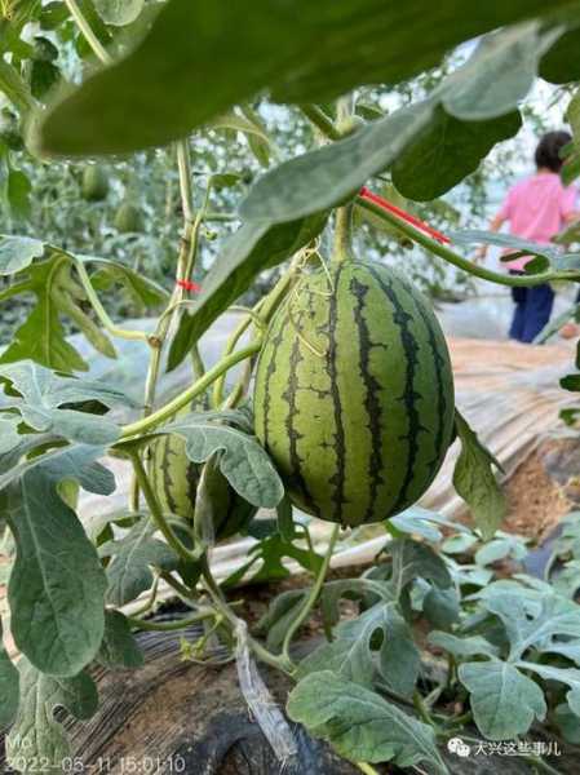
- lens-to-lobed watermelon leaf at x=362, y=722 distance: 87.3 cm
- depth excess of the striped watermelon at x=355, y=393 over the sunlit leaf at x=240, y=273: 24.5 cm
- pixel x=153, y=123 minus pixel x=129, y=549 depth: -51.1 cm
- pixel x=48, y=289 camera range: 123.2 cm
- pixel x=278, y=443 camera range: 91.6 cm
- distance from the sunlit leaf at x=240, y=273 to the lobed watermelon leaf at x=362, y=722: 38.8 cm
